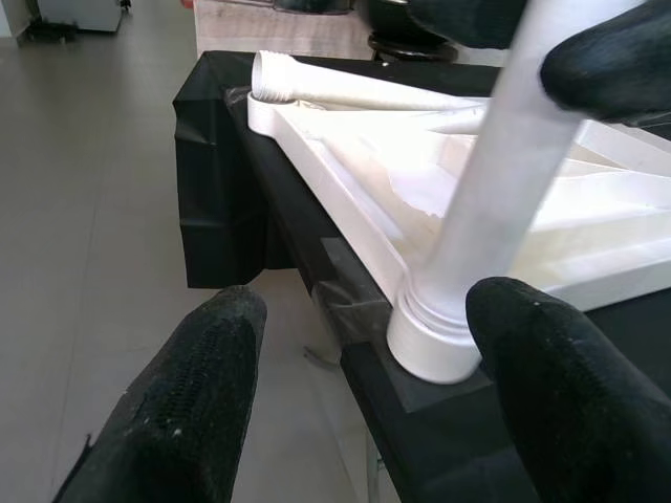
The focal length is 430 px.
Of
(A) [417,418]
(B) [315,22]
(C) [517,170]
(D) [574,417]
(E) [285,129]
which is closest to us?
(D) [574,417]

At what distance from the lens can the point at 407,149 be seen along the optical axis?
0.411 meters

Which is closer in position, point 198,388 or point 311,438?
point 198,388

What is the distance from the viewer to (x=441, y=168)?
412mm

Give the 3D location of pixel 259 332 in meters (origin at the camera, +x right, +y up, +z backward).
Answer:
(-0.018, -0.018, -0.094)

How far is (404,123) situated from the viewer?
42.6 cm

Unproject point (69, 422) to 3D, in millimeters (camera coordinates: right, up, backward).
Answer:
(-541, -350, -849)

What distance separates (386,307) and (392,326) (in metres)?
0.032

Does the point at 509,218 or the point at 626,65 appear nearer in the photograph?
the point at 626,65

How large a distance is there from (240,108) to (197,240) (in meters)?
0.426

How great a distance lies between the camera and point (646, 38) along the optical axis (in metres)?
0.089

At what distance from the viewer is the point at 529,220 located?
0.568 ft

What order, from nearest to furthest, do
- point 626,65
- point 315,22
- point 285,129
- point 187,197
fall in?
point 626,65, point 285,129, point 187,197, point 315,22

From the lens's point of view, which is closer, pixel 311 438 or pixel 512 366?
pixel 512 366

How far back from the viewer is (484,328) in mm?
94

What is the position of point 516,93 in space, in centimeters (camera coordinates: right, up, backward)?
(5.8, 5.1, -13.9)

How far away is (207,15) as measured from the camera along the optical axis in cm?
112.8

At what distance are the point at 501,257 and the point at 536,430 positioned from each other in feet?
0.392

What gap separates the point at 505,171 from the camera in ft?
0.516

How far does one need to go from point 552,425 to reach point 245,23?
4.348 feet

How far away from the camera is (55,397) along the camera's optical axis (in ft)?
2.890

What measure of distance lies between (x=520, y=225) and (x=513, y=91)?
56 millimetres

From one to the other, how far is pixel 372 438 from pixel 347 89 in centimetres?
34.2
